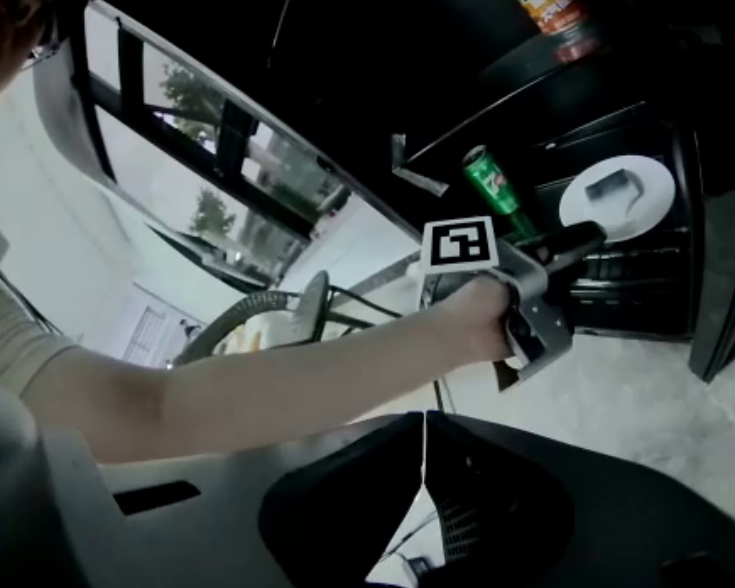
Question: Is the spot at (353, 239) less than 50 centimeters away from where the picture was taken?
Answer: No.

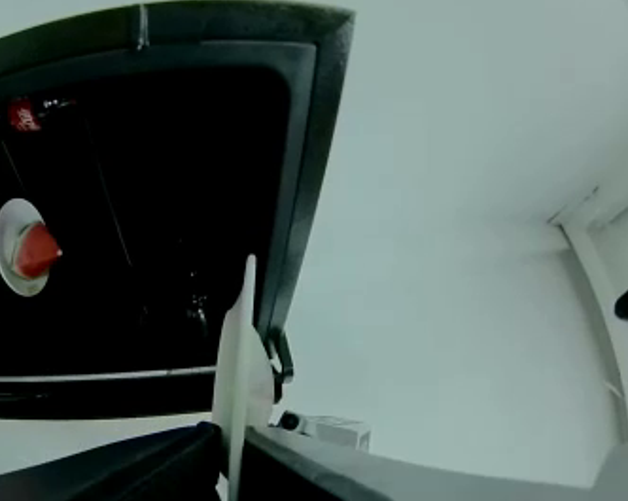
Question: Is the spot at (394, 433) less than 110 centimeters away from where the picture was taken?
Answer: Yes.

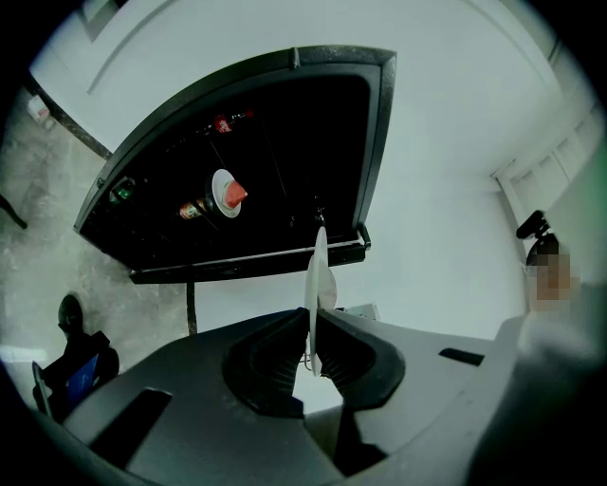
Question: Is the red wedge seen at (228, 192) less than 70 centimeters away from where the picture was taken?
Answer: Yes.

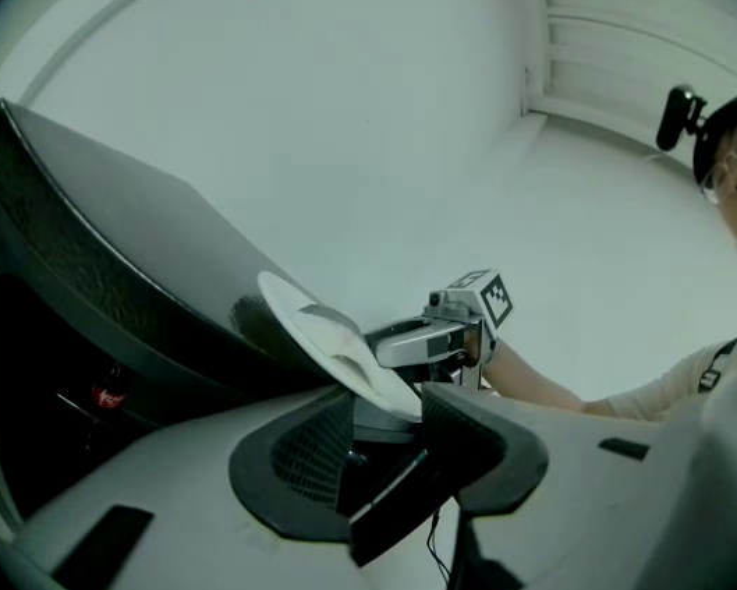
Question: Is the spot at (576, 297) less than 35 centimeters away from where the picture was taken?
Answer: No.

